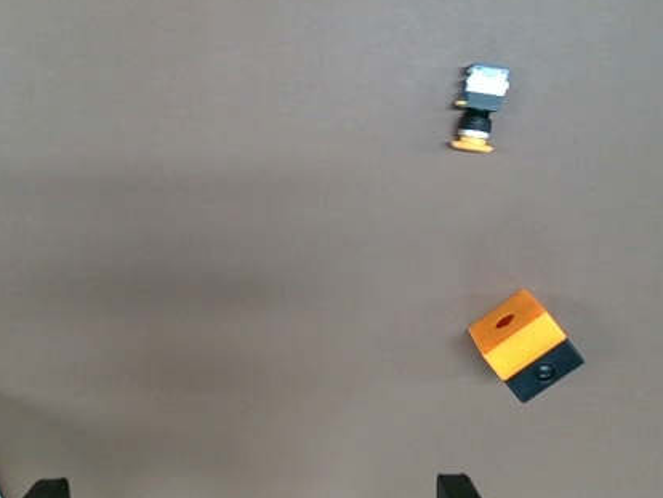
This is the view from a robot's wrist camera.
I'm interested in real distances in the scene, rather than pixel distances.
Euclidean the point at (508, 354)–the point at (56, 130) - 50 centimeters
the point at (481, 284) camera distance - 65 centimeters
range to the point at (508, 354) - 59 centimeters
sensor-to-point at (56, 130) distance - 62 centimeters
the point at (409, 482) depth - 71 centimeters
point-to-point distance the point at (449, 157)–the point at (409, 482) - 37 centimeters
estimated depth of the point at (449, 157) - 62 centimeters
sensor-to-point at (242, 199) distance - 63 centimeters
